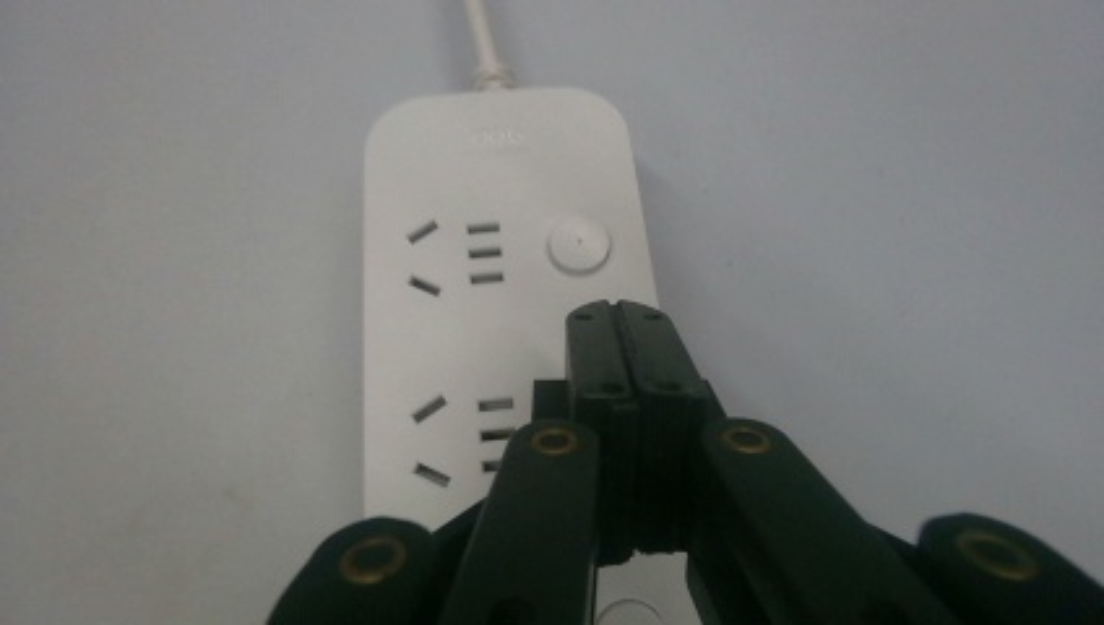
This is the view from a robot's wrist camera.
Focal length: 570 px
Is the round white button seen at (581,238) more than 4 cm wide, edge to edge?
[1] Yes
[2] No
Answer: [2] No
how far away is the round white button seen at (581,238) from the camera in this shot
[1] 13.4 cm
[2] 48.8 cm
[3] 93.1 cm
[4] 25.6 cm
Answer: [1] 13.4 cm
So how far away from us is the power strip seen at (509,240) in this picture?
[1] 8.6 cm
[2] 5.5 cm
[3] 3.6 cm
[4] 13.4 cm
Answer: [4] 13.4 cm
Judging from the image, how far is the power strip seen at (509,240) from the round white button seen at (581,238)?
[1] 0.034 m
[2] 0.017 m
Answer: [2] 0.017 m
